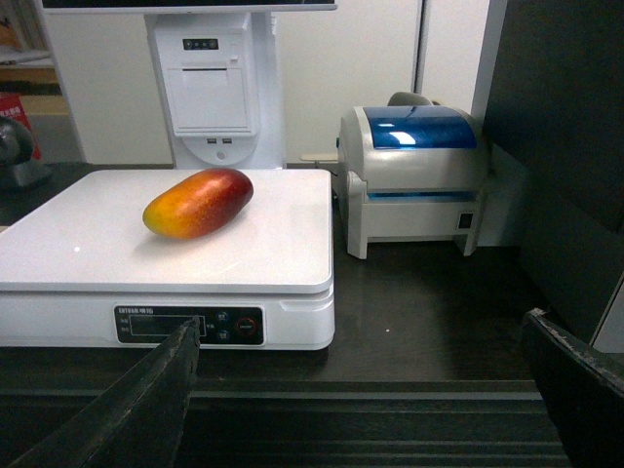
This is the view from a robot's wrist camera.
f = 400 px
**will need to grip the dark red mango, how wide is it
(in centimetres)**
5.8 cm

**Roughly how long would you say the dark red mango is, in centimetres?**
11.1 cm

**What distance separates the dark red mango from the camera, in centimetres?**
37.7 cm

